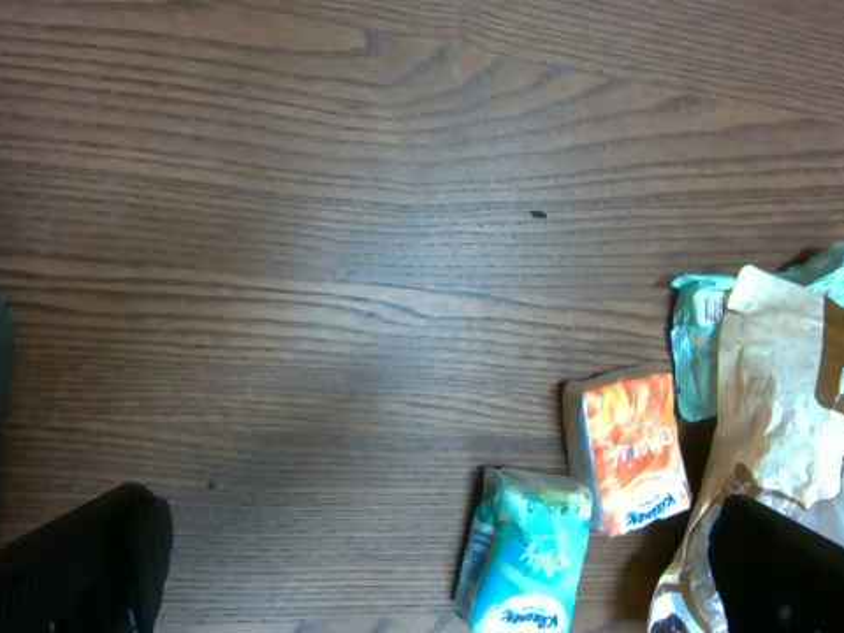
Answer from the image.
Can you tell me how I should move the hand, sideways, vertically and forward or back, to get to the teal packet @ (530,533)?
Options: right: 4.3 centimetres, up: 12.9 centimetres and forward: 11.8 centimetres | left: 4.3 centimetres, up: 12.9 centimetres and forward: 11.8 centimetres | left: 4.3 centimetres, down: 12.9 centimetres and forward: 11.8 centimetres | right: 4.3 centimetres, down: 12.9 centimetres and forward: 11.8 centimetres
right: 4.3 centimetres, down: 12.9 centimetres and forward: 11.8 centimetres
Tell me how far into the scene the smaller nut packet @ (619,421) sits, measured from the camera.
Options: 12.8 centimetres | 27.7 centimetres | 60.0 centimetres | 5.9 centimetres
27.7 centimetres
Operator question: is the smaller nut packet @ (619,421) to the gripper's left in this view?
Options: Yes | No
No
